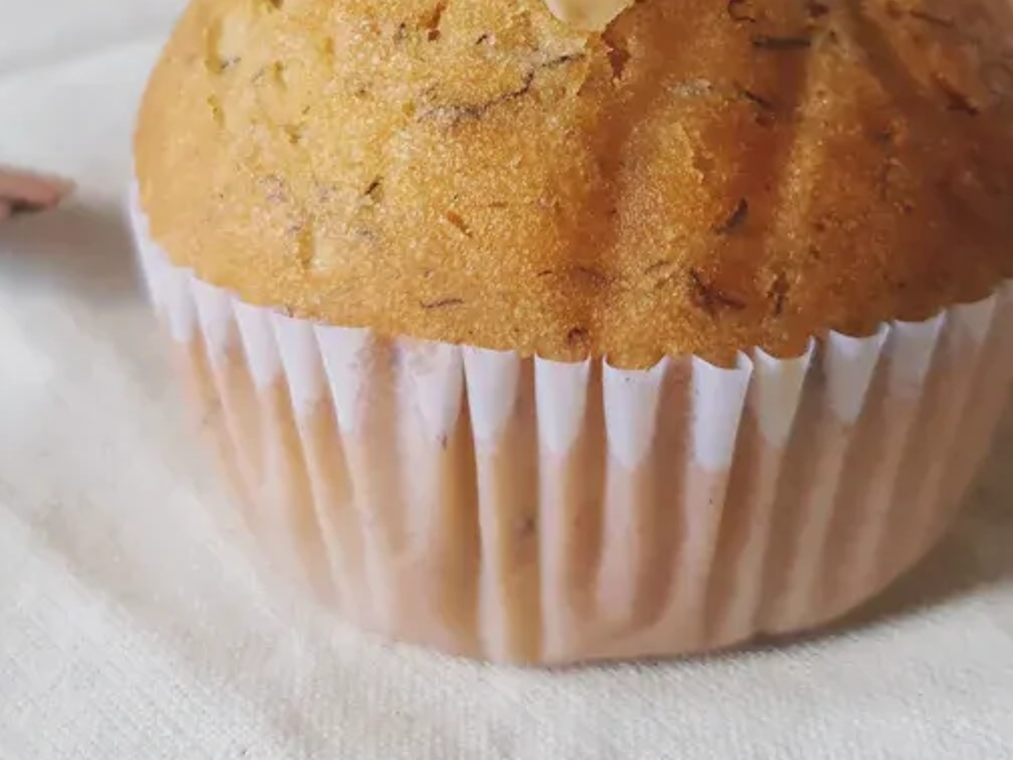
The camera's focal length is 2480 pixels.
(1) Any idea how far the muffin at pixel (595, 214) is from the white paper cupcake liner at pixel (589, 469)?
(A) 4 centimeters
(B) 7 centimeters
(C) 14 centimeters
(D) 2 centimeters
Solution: (D)
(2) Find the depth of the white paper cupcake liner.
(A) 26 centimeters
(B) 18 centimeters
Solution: (B)
